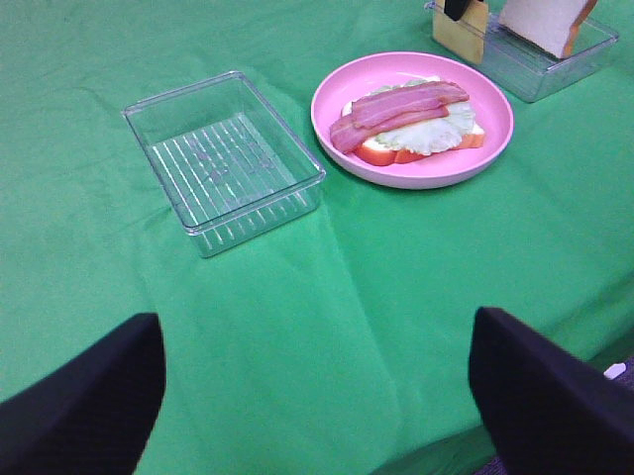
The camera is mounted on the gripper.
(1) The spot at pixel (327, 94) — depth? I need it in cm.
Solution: 55.4
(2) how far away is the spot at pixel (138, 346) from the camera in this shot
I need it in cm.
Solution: 10.3
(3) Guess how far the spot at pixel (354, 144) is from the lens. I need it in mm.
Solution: 504
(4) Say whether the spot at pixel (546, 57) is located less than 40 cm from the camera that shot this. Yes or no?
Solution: no
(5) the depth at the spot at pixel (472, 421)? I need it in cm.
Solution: 34.7
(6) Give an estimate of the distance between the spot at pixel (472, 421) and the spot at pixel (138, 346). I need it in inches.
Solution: 12.1
